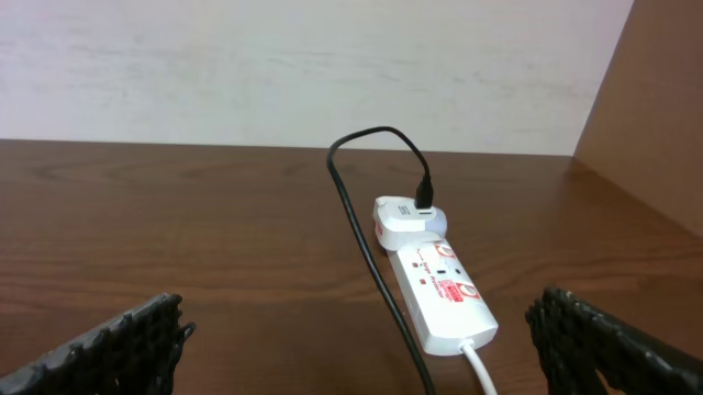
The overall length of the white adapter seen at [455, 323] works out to 15.6 centimetres.
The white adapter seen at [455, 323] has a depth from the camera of 28.0 centimetres.
